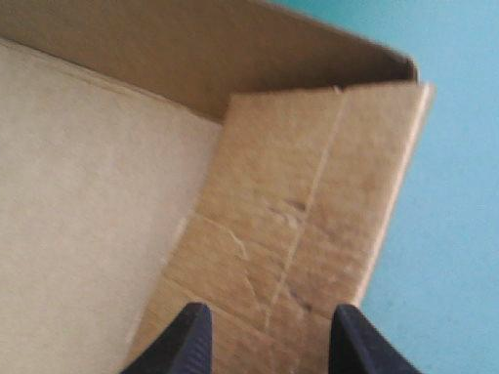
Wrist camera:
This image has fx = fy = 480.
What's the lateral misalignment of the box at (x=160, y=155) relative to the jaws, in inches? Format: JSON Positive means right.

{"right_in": -2.4}

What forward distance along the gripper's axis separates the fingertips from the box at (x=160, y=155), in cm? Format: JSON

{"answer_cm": 16.2}

